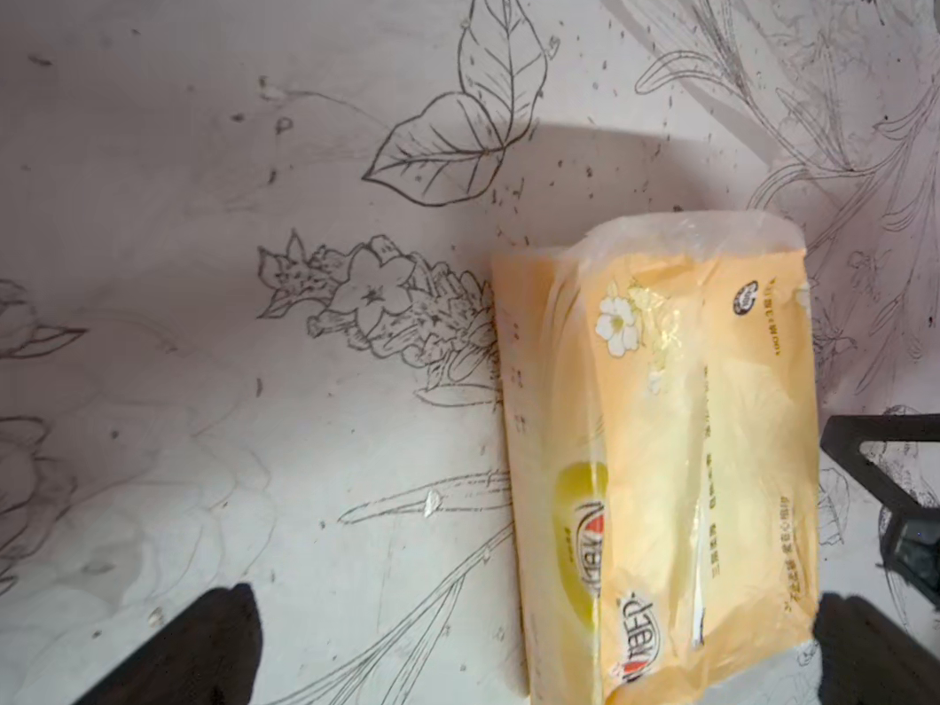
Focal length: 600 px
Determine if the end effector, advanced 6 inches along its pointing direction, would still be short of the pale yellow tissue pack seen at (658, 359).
Nope.
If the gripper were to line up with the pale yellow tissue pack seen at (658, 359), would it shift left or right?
Right.
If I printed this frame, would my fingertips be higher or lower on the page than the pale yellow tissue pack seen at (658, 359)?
Lower.
